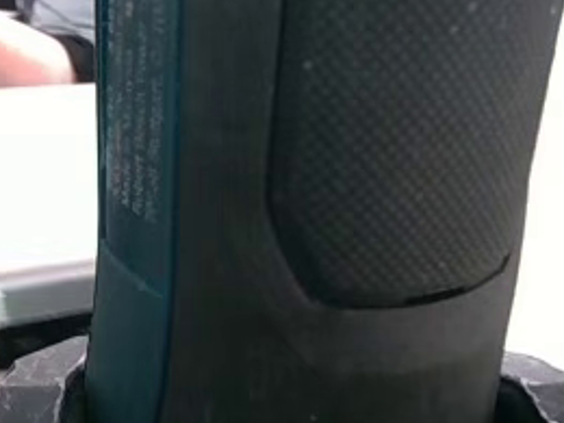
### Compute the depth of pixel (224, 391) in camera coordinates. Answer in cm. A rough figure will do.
6

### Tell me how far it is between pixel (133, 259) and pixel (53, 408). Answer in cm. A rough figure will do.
2

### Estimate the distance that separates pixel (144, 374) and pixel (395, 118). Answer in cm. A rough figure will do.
3

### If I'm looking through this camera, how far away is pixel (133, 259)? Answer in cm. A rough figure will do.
7

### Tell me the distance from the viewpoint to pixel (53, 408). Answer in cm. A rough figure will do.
7

